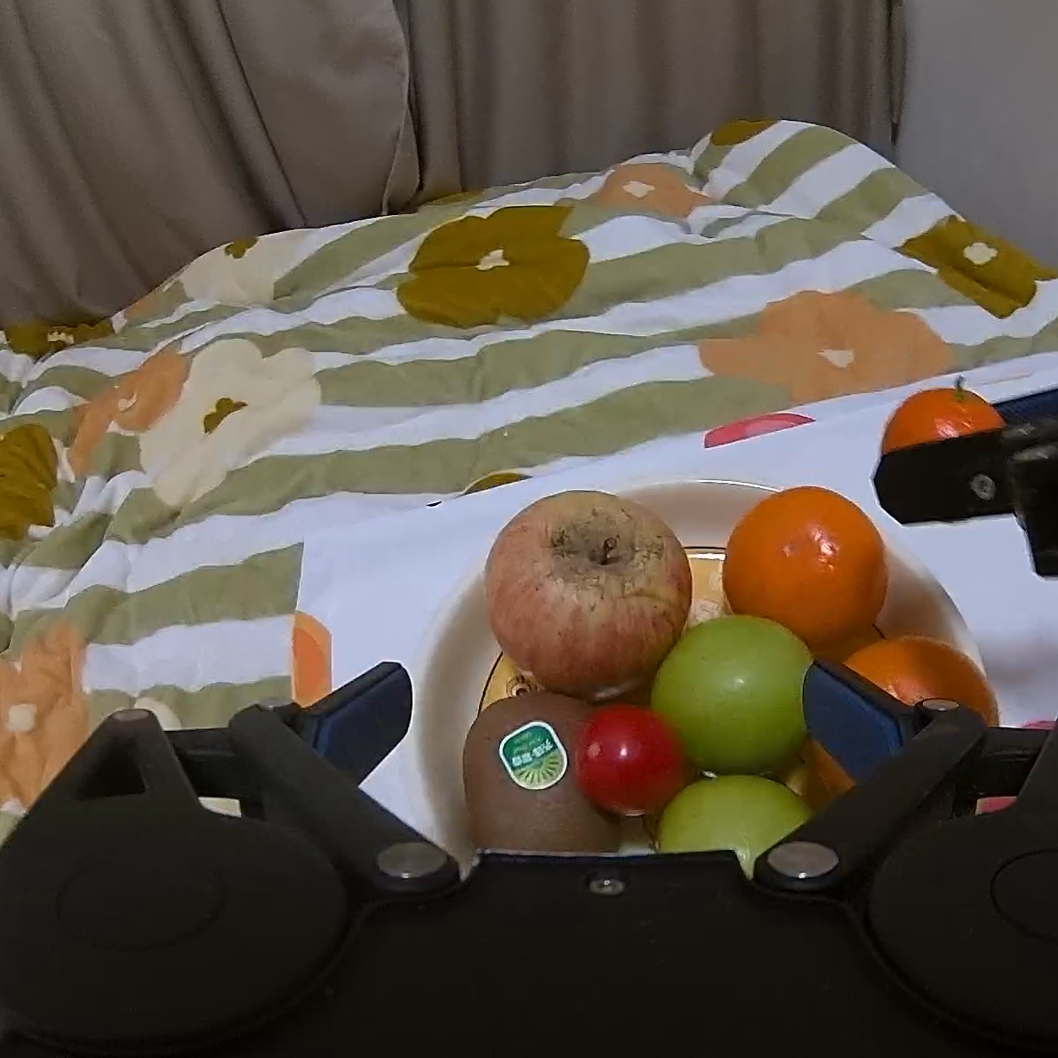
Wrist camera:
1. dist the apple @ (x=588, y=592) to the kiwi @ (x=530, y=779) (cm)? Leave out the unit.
5.8
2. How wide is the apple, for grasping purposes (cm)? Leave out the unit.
6.6
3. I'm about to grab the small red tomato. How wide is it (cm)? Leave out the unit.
3.0
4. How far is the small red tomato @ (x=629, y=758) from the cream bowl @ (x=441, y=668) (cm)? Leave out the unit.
8.5
